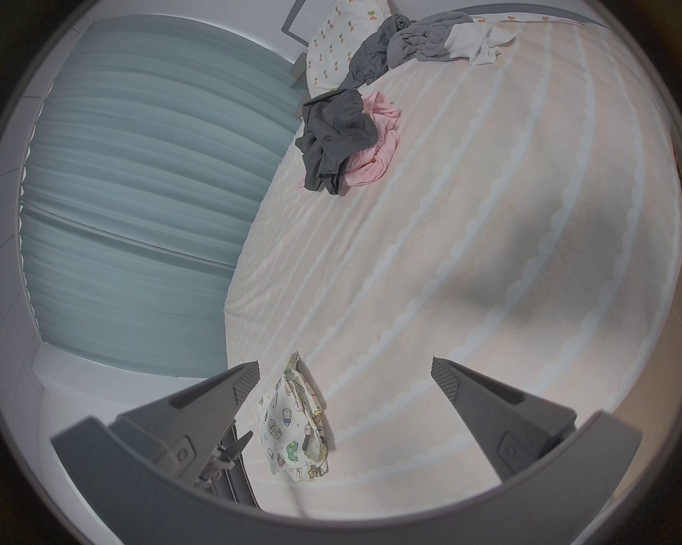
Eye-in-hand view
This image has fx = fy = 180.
Question: What's the depth to the point at (452, 420)? Give it in m. Just the number.
Answer: 0.144

Question: What's the distance from my viewpoint to the point at (444, 130)? Give it in m. Just the number.
Answer: 0.219

Question: Which sits closer to the camera, the point at (360, 310) or the point at (477, 321), in this frame?
Answer: point at (477, 321)

Question: How much is the distance from the point at (316, 314) to the point at (416, 254)? Give it in m. Just the number.
Answer: 0.230

Question: Which of the point at (316, 314) and the point at (416, 254) is the camera farther from?
Answer: point at (316, 314)

